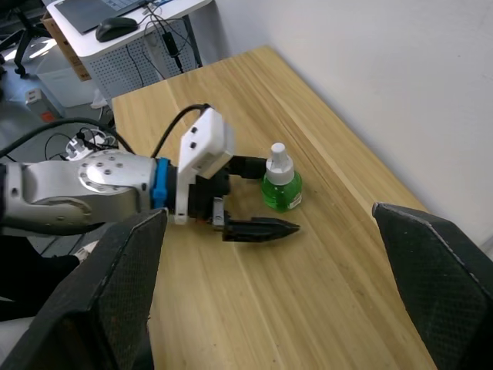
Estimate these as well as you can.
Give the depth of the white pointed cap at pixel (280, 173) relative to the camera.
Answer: About 0.286 m from the camera.
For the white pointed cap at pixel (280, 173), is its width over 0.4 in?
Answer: yes
